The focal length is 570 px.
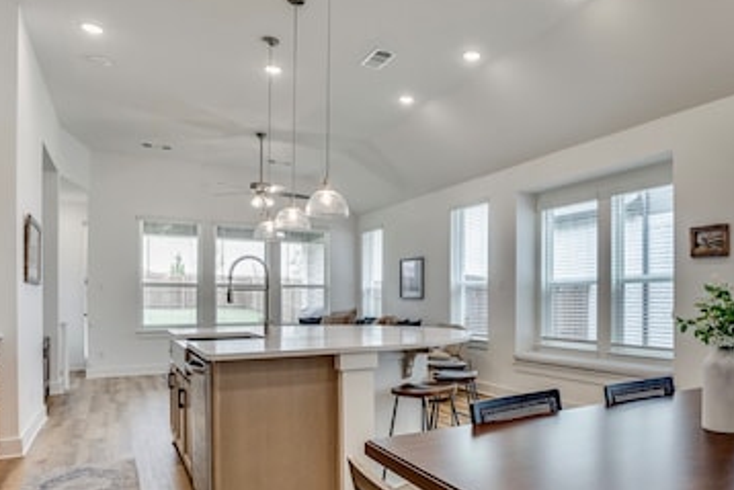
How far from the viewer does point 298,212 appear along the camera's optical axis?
4.70 metres

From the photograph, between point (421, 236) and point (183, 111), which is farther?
point (421, 236)

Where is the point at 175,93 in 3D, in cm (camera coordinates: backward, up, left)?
(-620, 142, 176)

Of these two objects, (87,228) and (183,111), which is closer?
(183,111)

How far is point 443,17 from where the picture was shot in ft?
14.0

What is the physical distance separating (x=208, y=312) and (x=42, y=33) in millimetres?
4780

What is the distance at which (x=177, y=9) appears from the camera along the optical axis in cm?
448

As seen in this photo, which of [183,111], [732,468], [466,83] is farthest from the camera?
[183,111]

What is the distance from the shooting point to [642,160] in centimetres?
457

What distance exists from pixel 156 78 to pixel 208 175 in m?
3.49

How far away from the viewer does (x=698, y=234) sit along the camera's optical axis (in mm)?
3896

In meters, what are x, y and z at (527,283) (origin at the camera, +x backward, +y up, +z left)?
(-5.96, -0.43, -1.77)

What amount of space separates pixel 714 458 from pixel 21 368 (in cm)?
477

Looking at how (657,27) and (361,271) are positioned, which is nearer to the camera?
(657,27)

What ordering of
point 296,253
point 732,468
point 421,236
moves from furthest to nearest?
point 296,253
point 421,236
point 732,468

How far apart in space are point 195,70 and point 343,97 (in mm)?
1320

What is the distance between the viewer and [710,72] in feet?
12.2

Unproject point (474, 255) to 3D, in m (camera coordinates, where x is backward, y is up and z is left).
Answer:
(-6.98, -0.14, -1.37)

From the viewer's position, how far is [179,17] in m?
4.60

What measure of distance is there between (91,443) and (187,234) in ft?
15.7

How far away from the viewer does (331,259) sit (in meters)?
10.0

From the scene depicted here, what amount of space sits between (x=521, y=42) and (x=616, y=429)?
145 inches

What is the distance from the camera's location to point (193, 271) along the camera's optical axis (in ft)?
30.2
